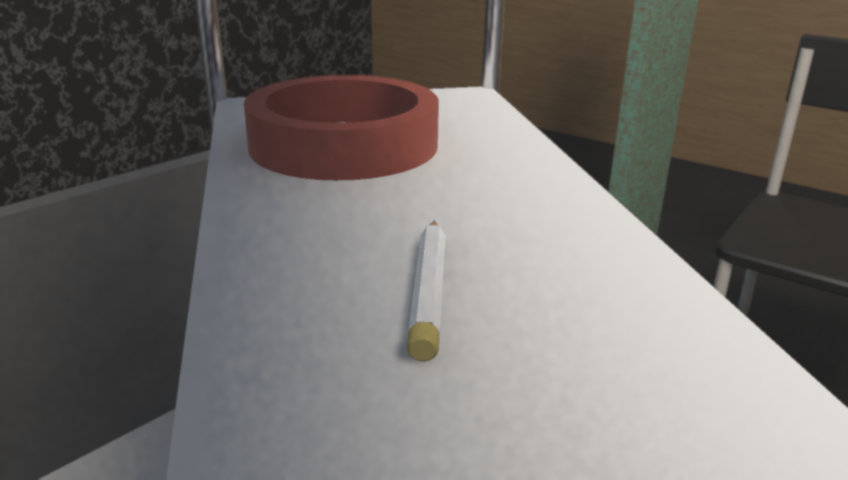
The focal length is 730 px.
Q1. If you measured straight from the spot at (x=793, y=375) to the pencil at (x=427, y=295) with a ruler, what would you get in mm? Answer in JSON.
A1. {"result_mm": 108}

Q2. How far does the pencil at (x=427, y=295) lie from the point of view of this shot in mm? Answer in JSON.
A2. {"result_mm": 226}

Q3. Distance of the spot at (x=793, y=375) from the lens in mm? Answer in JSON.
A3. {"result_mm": 207}

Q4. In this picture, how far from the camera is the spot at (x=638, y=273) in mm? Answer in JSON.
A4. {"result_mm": 259}

